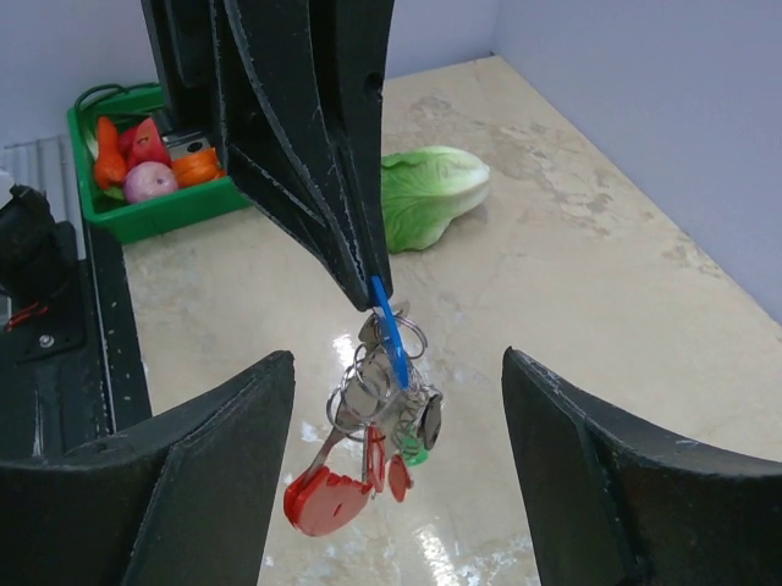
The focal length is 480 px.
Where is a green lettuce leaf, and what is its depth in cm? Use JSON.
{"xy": [433, 183], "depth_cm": 58.2}
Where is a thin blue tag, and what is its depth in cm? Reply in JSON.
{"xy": [389, 330], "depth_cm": 17.0}
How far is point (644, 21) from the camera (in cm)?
61.9
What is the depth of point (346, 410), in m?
0.18
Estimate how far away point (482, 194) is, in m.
0.62
